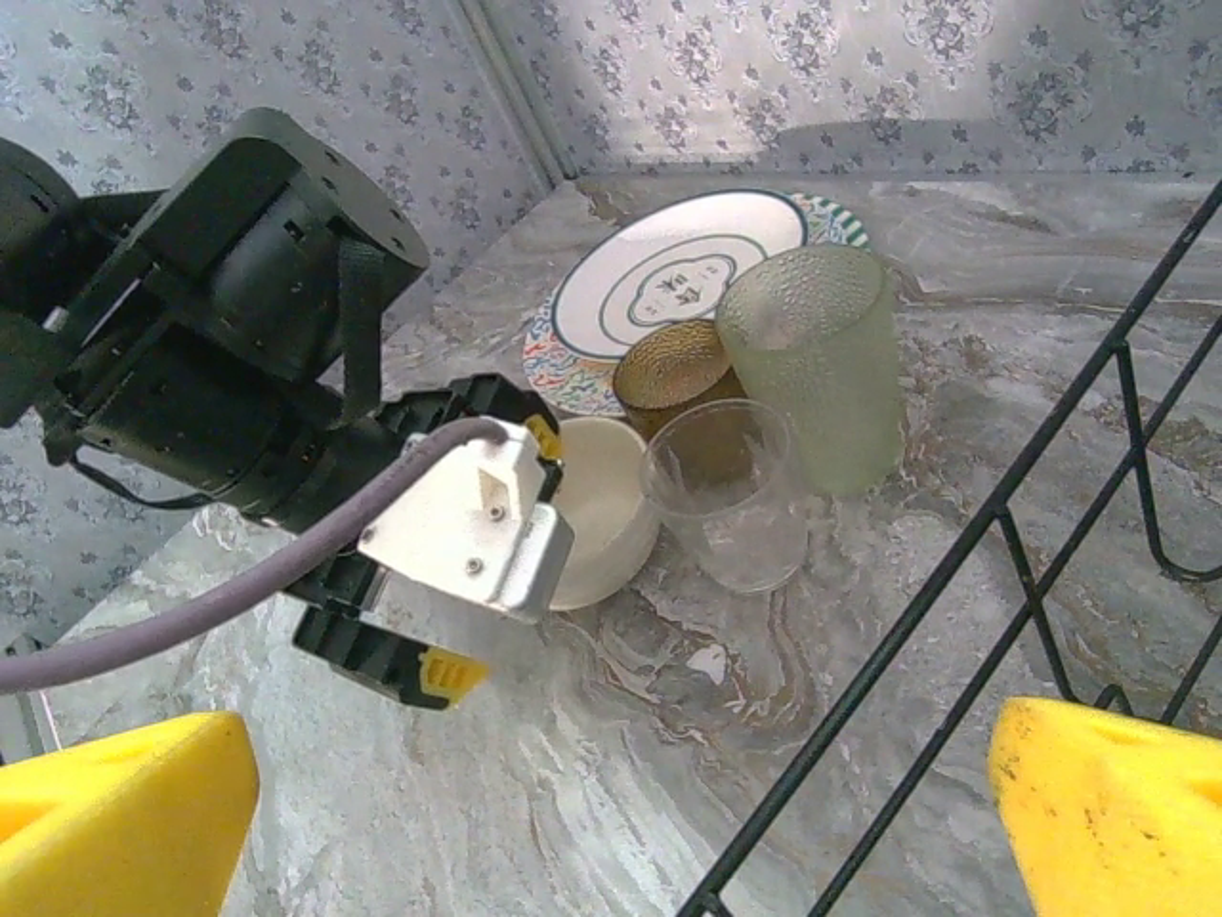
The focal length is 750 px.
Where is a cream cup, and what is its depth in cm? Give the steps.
Location: (611, 507)
Endpoints: (604, 599), (608, 418)
Apparent span = √((608 - 604)² + (599 - 418)²) = 181 px
Actual span ≈ 10.7 cm
Depth = focal length × actual span / apparent span = 750 × 10.7 / 181 = 44.3 cm
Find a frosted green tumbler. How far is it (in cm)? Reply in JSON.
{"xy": [812, 363], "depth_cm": 32.5}
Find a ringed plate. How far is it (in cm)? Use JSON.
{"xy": [669, 287], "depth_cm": 57.0}
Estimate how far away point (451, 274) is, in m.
0.867
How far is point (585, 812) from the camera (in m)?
0.338
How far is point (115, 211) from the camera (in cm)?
24.8
